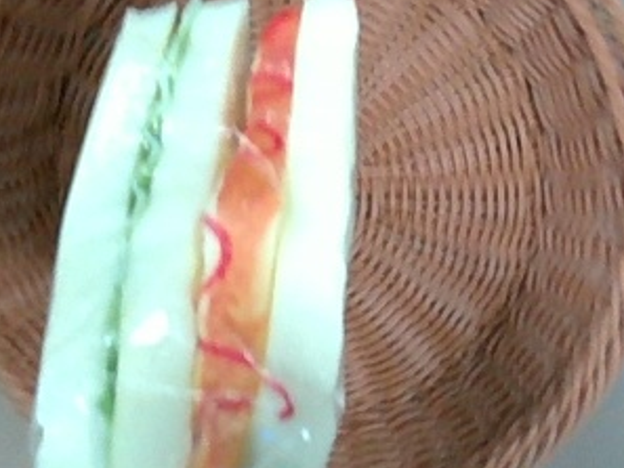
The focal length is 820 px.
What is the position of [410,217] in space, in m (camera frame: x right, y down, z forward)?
(0.042, -0.007, 0.347)

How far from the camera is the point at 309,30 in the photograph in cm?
15.1

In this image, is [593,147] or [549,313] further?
[549,313]

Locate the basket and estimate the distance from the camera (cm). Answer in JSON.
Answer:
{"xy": [496, 181], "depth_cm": 34.1}

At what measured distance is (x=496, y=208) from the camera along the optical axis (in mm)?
345

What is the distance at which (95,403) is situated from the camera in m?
0.12

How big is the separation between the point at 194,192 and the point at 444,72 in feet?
0.73

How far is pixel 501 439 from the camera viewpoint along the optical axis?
1.093ft

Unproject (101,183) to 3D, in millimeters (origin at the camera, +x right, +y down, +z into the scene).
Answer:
(-35, -8, 134)

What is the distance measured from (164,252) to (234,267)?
0.42 inches

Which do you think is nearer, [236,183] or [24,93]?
[236,183]

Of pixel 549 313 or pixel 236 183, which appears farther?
pixel 549 313

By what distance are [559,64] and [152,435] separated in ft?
0.80

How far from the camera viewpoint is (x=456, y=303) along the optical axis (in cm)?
35.7

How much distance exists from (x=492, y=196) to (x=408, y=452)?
11.7 centimetres

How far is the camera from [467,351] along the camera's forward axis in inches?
14.30

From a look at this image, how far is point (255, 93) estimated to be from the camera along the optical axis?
142mm

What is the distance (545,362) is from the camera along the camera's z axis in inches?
13.08
